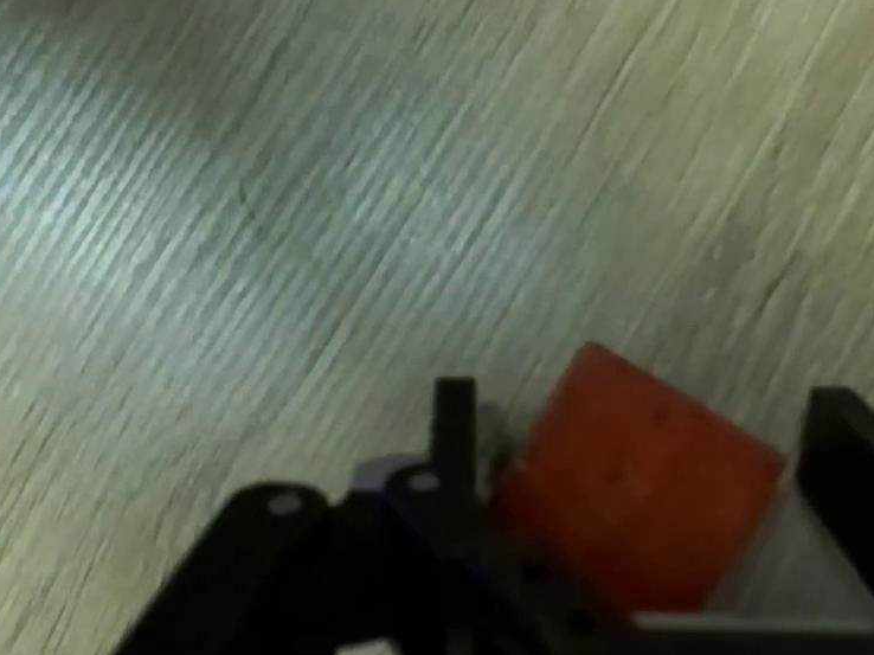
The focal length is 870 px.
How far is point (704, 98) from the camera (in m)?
0.187
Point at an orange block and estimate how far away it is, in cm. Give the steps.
Position in the image: (641, 481)
Edge pixels: (533, 431), (738, 554)
Apparent size = sqrt((738 - 533)^2 + (554 - 431)^2) = 239 px
Real size ≈ 3.9 cm
Distance from the camera = focal length * real size / apparent size = 870 * 3.9 / 239 = 14.2 cm
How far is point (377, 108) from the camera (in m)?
0.191
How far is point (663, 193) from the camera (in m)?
0.186
